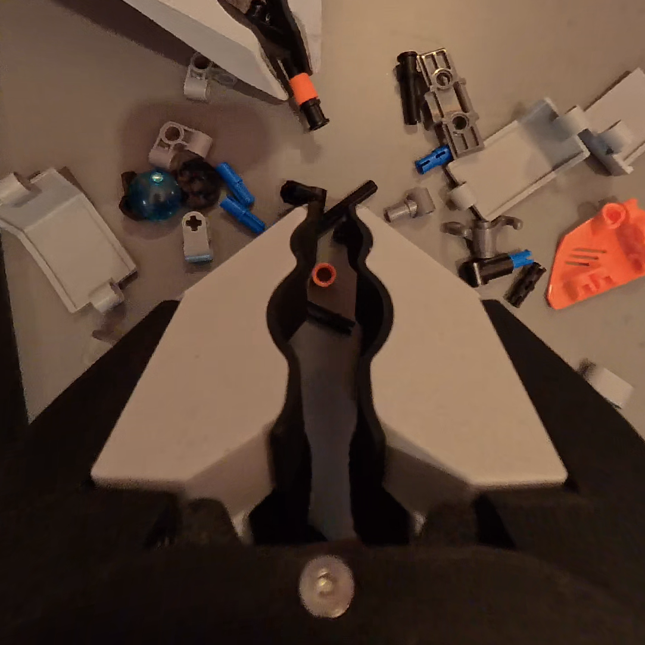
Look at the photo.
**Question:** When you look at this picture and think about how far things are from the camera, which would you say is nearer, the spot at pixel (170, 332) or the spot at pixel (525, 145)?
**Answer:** The spot at pixel (170, 332)

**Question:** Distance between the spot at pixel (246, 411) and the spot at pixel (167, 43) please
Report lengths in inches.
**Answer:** 5.6 in

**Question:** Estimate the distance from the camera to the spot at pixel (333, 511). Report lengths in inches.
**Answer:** 6.3 in

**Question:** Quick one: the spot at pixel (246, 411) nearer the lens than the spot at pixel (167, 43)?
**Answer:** Yes

